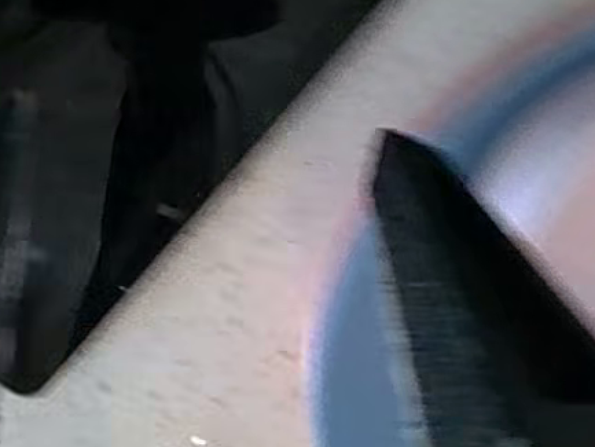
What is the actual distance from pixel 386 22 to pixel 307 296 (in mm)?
84

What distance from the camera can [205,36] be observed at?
0.232m

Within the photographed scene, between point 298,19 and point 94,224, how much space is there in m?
0.080

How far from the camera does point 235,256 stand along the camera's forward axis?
0.263 metres

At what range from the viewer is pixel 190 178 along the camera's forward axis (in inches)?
9.78

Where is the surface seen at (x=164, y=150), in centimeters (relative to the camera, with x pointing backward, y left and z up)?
(-24.3, 3.7, 2.0)

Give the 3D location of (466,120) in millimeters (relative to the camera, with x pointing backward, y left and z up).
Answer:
(-255, -44, 28)

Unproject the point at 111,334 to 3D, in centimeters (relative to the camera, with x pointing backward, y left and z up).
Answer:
(-26.7, 5.6, -3.4)

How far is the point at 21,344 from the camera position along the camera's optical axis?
262 millimetres

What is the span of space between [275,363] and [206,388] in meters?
0.023

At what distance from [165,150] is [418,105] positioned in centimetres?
7.0

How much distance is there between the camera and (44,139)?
234mm

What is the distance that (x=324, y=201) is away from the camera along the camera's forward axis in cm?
26.2

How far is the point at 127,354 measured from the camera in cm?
27.1

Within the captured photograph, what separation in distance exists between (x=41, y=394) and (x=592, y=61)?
0.185 metres

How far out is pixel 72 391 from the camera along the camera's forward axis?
0.274 metres

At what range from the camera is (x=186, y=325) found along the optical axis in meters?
0.270
